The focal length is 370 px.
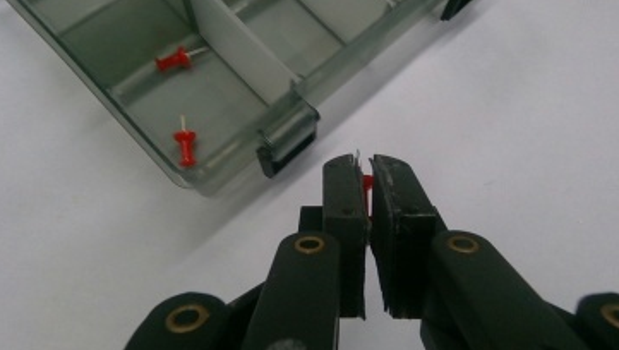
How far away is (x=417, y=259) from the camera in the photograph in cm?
7.8

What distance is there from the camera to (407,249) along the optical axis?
3.05 inches

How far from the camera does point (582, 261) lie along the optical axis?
0.538 ft

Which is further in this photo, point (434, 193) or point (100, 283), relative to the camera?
point (434, 193)

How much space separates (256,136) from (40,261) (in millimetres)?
98

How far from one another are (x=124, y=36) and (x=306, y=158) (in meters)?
0.09

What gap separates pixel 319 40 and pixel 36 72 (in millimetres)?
124

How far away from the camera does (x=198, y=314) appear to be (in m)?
0.06

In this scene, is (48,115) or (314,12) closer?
(48,115)

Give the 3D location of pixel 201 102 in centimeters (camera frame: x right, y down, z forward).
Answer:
(-4.7, -3.2, 16.5)

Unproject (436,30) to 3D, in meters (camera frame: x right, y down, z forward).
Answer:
(0.065, -0.074, 0.188)

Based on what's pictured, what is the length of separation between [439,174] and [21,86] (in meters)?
0.18

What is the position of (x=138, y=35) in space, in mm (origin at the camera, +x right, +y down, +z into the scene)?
(-67, -55, 149)

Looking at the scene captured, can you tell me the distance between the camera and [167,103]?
164mm

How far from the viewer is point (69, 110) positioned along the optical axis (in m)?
0.16

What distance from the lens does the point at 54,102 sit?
0.16m

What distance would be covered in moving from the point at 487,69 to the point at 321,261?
0.536 ft

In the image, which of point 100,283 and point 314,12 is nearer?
point 100,283

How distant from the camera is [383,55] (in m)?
0.18

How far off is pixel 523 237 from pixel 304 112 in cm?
11.6

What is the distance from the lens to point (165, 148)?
0.16 m
